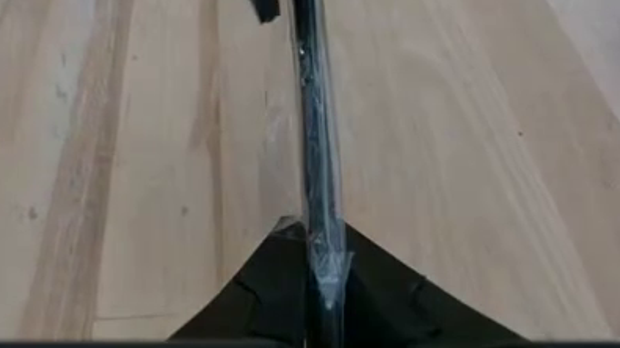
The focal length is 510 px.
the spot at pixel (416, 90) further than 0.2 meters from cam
Yes.

